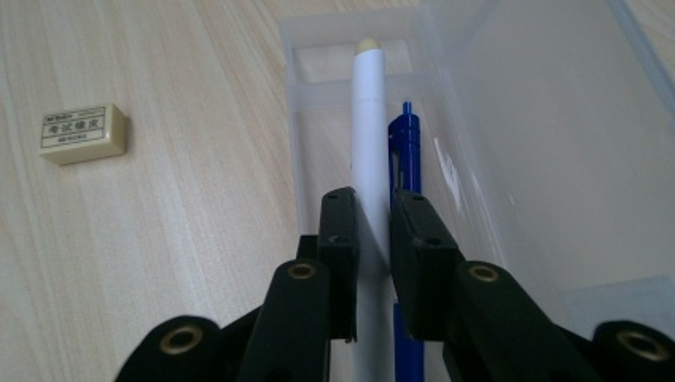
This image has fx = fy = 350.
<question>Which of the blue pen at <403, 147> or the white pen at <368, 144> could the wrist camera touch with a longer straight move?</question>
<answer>the blue pen</answer>
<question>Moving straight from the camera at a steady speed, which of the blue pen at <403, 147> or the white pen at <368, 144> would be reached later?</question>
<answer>the blue pen</answer>
